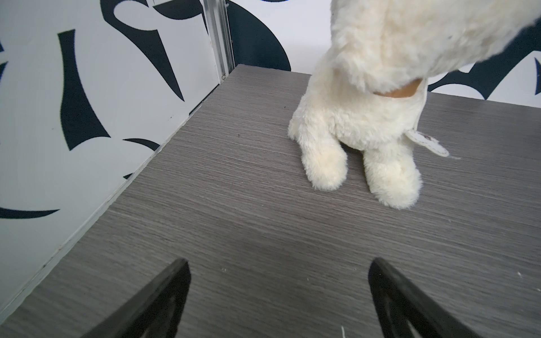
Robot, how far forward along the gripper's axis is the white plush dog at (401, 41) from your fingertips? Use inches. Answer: 2 inches from the fingertips.
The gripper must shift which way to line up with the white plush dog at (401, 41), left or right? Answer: Easy: right.
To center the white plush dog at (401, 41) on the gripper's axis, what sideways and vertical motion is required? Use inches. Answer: Move the gripper 2 inches right and 4 inches up.
